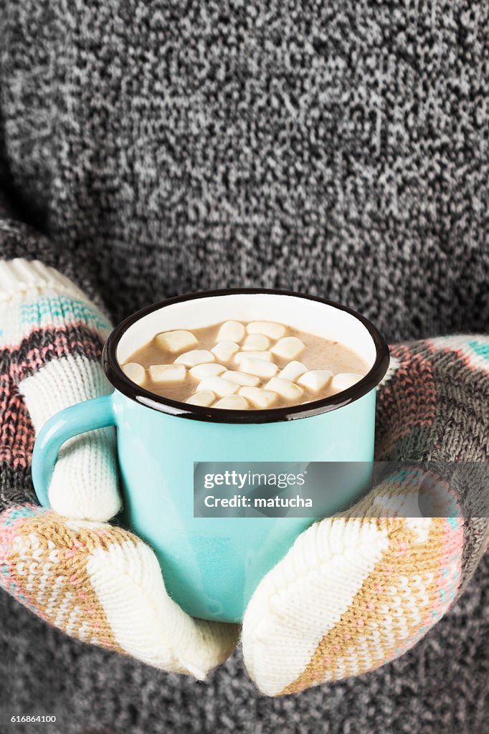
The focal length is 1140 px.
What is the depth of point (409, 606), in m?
0.369
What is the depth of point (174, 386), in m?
0.371
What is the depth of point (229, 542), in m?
0.360
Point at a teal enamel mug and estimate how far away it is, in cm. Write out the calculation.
Pixel: (220, 438)
Endpoints: (141, 535), (340, 306)
Span in the image = √((340 - 141)² + (535 - 306)²) = 303 px
True span ≈ 9.7 cm
Distance = focal length · true span / span in the image = 1140 · 9.7 / 303 = 36.5 cm
